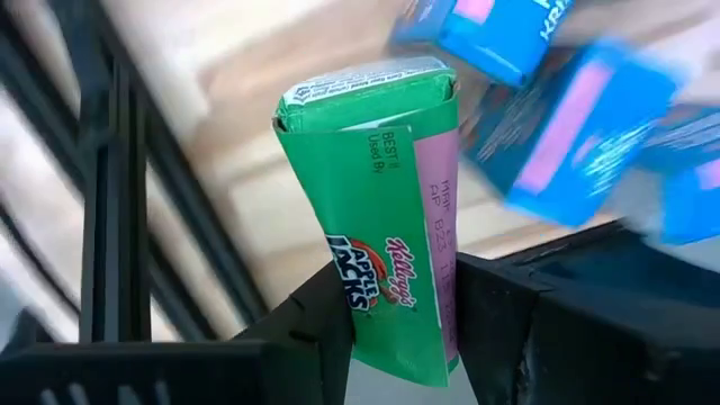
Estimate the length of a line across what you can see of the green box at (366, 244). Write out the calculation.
Real size ≈ 7.7 cm
Endpoints: (366, 64), (366, 363)
Size in the image = 363 − 64 = 299 px
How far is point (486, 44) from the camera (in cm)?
12.8
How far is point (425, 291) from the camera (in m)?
0.083
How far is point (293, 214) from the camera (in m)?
0.290
